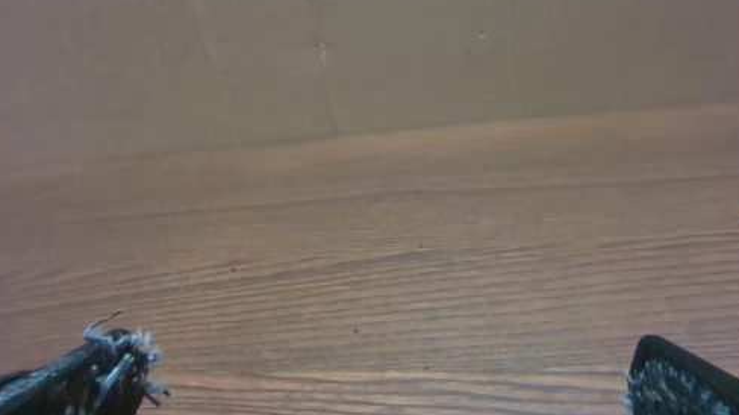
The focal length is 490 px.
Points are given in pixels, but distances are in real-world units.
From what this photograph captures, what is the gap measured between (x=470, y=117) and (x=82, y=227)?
45.8cm

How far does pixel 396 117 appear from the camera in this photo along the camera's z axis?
0.617 m

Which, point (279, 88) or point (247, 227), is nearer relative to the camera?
point (247, 227)

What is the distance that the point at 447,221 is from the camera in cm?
43.1

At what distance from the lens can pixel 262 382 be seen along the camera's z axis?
321mm

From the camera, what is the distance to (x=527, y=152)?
51.2 cm

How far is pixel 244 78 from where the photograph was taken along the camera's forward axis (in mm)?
621

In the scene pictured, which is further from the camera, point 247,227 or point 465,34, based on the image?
point 465,34

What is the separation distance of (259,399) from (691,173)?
0.401 meters

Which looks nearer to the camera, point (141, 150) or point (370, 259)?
point (370, 259)

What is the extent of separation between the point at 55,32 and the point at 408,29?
0.450 meters

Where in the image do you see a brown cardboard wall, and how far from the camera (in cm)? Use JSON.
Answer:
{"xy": [399, 15], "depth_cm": 55.2}

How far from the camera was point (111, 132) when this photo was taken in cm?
69.4

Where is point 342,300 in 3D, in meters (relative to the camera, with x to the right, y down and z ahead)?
(-0.019, 0.069, 0.371)

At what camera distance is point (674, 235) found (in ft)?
1.180

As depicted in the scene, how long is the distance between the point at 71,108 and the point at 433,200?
53.3 centimetres

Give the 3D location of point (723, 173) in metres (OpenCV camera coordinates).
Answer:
(0.312, -0.030, 0.414)

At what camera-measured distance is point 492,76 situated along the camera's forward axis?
57.0 cm
